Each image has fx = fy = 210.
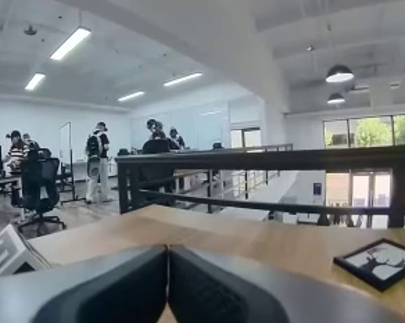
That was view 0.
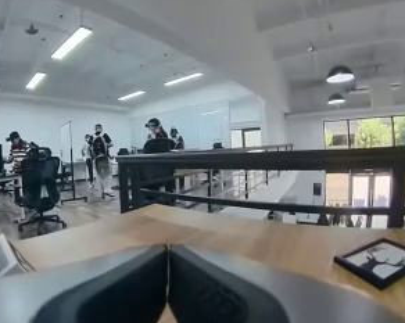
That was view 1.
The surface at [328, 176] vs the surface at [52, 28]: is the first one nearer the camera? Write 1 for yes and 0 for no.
0
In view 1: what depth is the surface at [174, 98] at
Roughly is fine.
5.3 m
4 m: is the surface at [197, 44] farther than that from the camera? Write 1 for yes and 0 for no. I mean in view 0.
0
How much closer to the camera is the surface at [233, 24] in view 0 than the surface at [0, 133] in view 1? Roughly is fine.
0.5 m
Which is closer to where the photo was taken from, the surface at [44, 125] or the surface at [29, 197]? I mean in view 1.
The surface at [29, 197]
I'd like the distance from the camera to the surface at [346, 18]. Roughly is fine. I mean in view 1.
3.1 m
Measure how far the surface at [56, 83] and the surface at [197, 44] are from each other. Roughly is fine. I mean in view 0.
4.1 m
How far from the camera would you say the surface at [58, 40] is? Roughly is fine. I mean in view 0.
3.1 m
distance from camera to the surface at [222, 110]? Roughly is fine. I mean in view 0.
5.0 m
